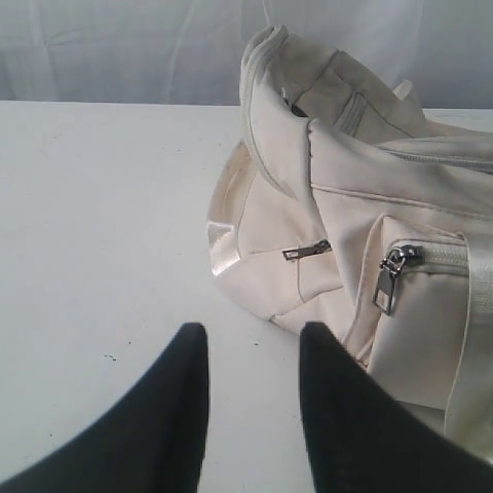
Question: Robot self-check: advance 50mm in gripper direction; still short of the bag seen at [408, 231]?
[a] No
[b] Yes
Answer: b

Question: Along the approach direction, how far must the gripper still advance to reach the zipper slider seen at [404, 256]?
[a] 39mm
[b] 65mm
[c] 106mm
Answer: c

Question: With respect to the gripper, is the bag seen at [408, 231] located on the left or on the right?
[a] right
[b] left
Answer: a

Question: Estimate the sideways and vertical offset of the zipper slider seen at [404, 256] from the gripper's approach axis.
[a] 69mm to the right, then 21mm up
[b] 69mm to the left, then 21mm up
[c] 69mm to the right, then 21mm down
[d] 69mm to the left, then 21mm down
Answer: c

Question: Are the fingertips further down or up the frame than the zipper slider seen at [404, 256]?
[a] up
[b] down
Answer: b

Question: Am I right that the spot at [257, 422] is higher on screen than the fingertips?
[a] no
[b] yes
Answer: a

